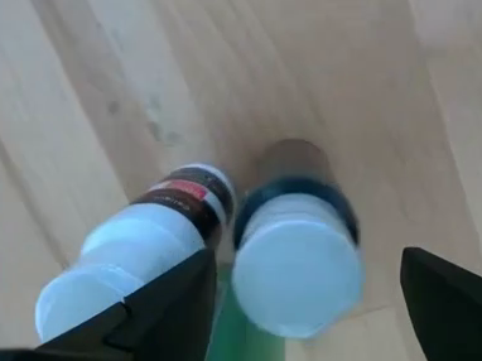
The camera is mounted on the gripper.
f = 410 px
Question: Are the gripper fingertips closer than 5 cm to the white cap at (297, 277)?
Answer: Yes

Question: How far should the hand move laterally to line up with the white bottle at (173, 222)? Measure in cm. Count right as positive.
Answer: -3.6

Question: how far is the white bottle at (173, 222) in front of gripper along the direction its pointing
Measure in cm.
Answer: 0.6

